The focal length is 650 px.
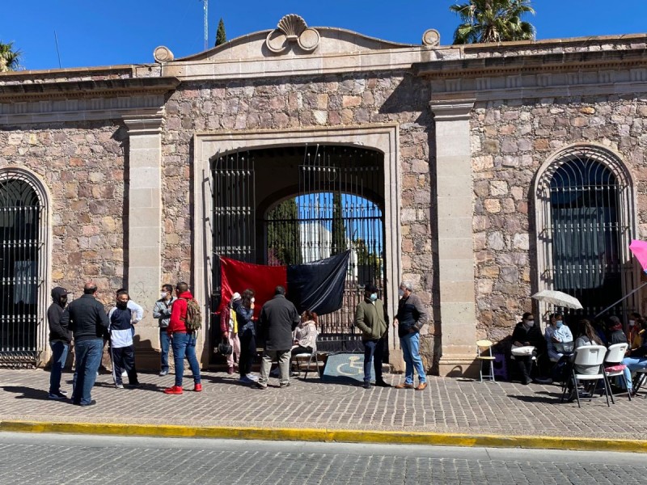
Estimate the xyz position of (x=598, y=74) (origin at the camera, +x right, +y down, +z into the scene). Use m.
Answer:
(4.84, -2.95, 11.45)

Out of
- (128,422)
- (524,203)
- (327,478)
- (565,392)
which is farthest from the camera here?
(524,203)

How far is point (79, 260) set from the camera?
494 inches

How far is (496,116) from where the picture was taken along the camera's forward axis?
11.7 metres

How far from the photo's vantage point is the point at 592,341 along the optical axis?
9195 mm

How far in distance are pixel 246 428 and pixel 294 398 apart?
1.98m

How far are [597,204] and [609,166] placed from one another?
26.9 inches

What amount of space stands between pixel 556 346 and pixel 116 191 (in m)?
8.43

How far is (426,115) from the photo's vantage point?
1186 centimetres

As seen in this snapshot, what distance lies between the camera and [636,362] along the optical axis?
9.48 metres

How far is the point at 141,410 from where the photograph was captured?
27.6ft

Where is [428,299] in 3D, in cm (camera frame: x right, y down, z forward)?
(186, 101, 1156)

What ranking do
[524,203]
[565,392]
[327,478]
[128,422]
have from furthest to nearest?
1. [524,203]
2. [565,392]
3. [128,422]
4. [327,478]

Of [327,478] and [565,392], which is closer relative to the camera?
[327,478]

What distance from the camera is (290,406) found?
340 inches

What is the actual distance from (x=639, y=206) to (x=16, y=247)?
1164cm

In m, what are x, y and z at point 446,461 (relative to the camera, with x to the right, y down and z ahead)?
(1.19, 2.13, 6.34)

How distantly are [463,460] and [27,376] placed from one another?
8560mm

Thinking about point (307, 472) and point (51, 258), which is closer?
point (307, 472)

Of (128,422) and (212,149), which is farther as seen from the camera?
(212,149)

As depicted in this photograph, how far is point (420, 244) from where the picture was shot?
11672 mm

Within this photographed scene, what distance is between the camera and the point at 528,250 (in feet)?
37.3

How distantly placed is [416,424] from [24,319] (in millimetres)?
8615
